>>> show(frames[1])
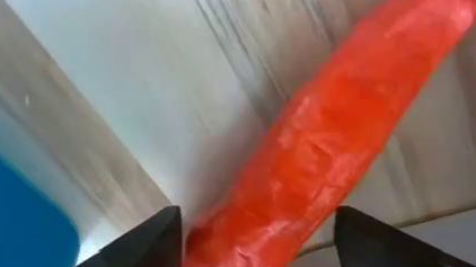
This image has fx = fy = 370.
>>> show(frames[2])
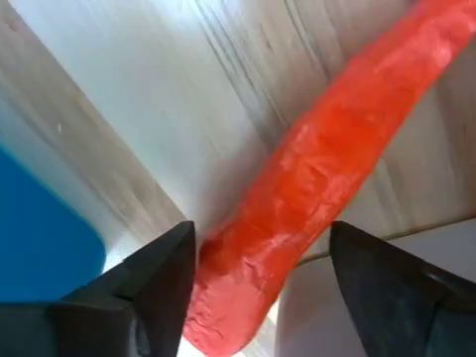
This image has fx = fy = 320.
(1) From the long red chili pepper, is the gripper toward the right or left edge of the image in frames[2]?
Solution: Left.
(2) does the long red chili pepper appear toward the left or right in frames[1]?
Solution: Right.
